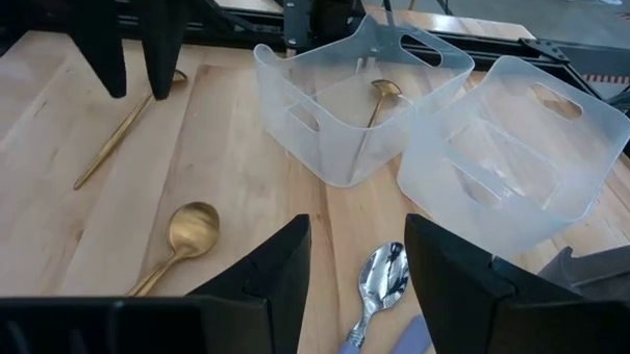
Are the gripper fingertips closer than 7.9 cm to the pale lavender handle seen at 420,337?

No

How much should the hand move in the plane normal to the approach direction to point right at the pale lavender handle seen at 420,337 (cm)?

Right by 5.0 cm; down by 13.2 cm

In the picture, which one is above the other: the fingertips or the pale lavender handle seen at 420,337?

The fingertips

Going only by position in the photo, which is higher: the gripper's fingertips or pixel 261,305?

The gripper's fingertips

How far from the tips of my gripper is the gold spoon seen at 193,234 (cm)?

17.0 cm

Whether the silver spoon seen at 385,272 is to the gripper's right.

Yes

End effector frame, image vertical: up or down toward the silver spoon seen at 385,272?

Down

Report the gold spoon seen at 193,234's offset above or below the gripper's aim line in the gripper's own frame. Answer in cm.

Down by 7.1 cm

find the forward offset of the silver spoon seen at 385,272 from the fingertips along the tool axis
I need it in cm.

11.1 cm

